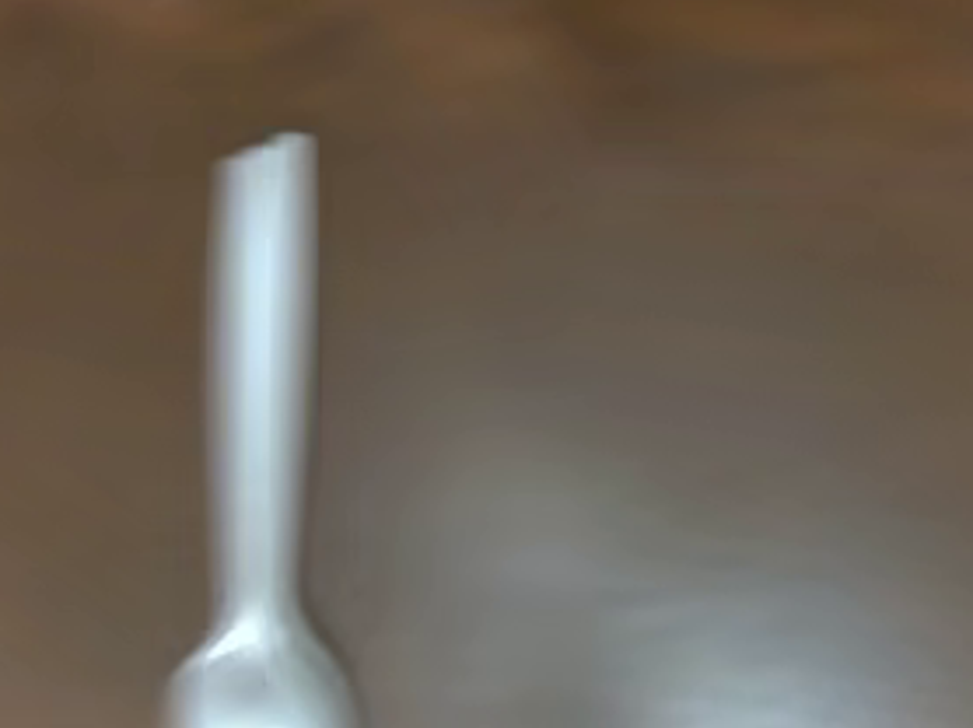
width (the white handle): 2.1 centimetres
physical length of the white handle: 10.2 centimetres
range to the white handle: 23.6 centimetres
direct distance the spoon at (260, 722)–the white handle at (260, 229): 11.1 centimetres
